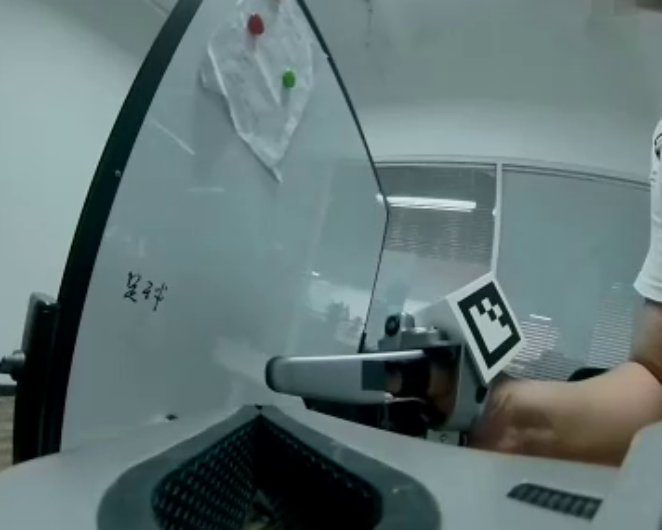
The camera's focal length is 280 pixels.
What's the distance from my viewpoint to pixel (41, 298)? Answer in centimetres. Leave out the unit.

13.4

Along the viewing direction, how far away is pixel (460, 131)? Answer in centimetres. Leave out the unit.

197.4

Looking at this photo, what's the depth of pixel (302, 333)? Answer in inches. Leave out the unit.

23.7

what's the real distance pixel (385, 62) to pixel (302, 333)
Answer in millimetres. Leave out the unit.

2678

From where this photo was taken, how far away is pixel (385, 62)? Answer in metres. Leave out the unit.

2.300

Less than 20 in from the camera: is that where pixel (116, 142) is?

yes

